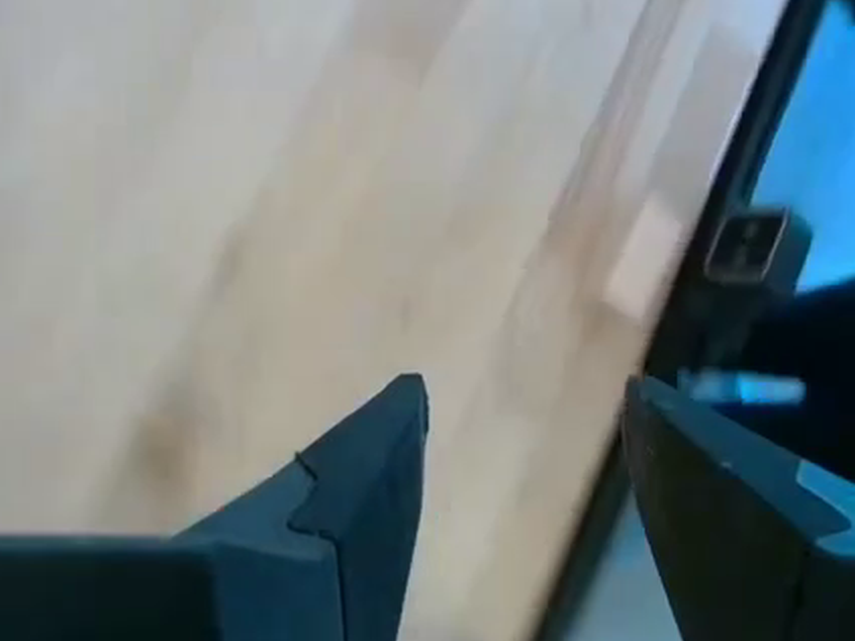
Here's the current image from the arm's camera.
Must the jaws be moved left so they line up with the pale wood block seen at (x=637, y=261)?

No.

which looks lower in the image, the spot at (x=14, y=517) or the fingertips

The spot at (x=14, y=517).

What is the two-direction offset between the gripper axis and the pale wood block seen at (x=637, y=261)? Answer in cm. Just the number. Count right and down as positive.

9.8, 5.7

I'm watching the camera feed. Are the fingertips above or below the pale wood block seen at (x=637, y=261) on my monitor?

Below.

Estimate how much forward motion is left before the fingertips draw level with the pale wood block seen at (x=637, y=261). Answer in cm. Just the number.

28.3

